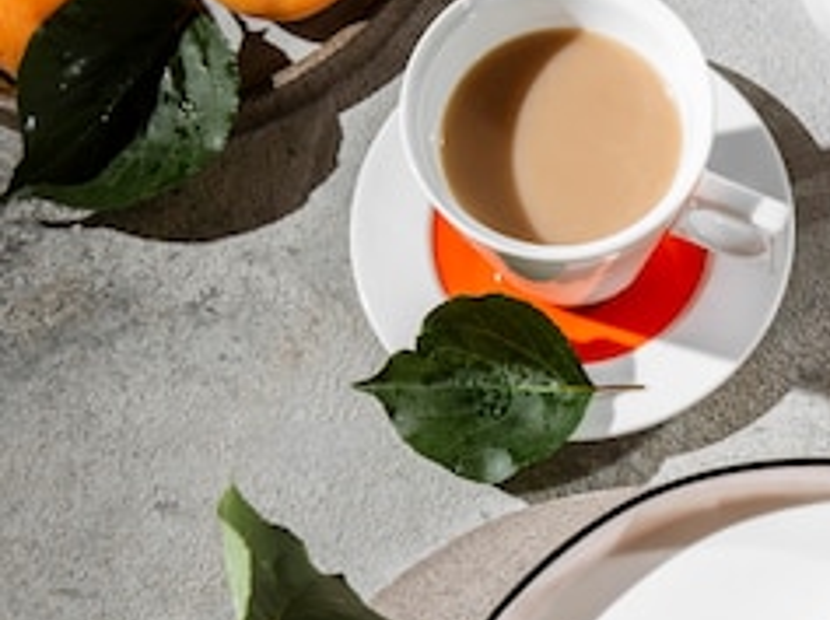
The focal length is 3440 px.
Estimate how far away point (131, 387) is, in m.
0.969
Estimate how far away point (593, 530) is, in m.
0.902
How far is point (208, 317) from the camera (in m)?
0.971
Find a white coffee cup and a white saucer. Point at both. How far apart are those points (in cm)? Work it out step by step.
White coffee cup: pixel (677, 75), depth ≈ 92.8 cm
White saucer: pixel (646, 366), depth ≈ 93.8 cm
Gap in the image plane ≈ 7.8 cm
Depth gap = 93.8 - 92.8 = 1.0 cm
Straight-line distance = sqrt(gap in the image plane^2 + depth gap^2) = sqrt(7.8^2 + 1.0^2) = 7.9 cm
